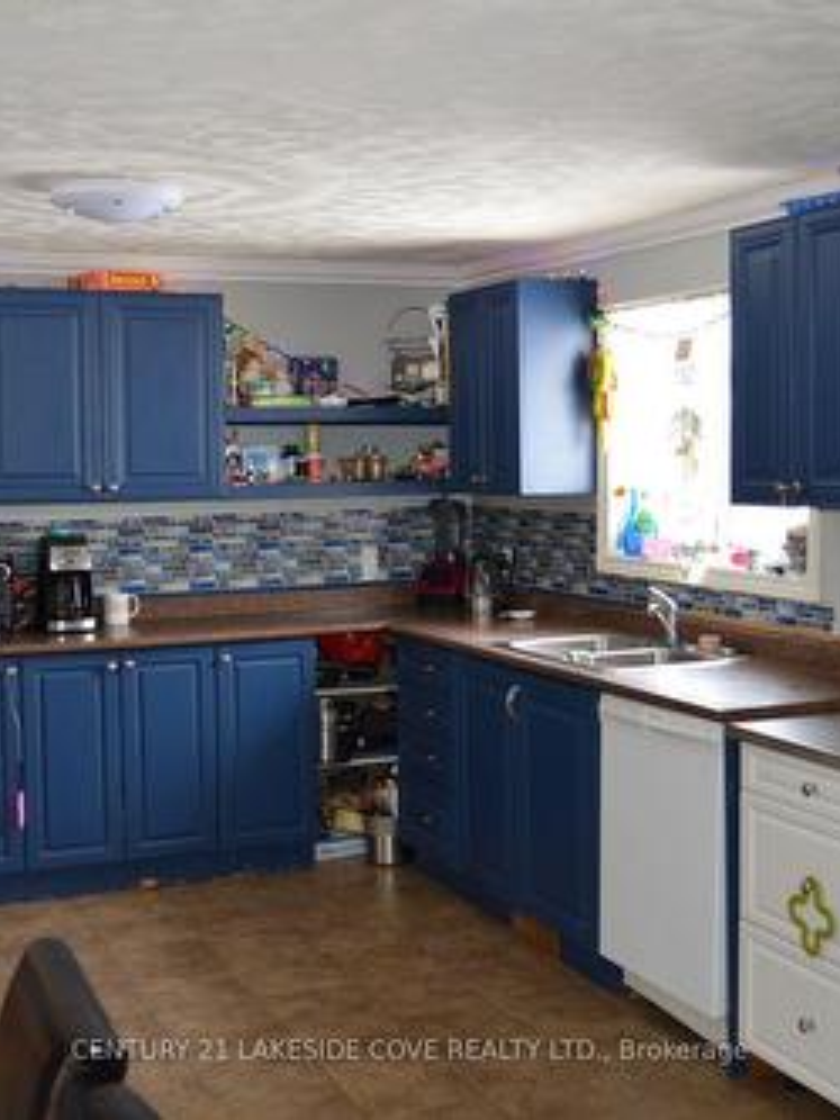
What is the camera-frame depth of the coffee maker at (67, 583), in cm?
548.4
